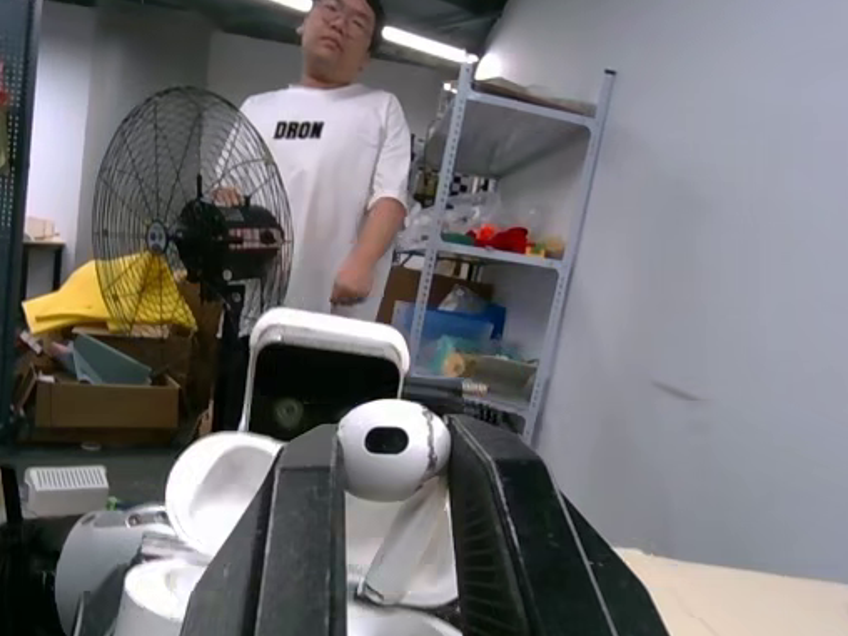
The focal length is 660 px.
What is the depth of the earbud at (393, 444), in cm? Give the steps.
Real size ≈ 1.6 cm
Edge pixels: (393, 399), (393, 499)
Apparent size = 499 − 399 = 100 px
Depth = focal length × real size ÷ apparent size = 660 × 1.6 ÷ 100 = 10.6 cm
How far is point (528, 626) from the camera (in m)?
0.061
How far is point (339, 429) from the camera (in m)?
0.102
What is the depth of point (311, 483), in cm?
7.7
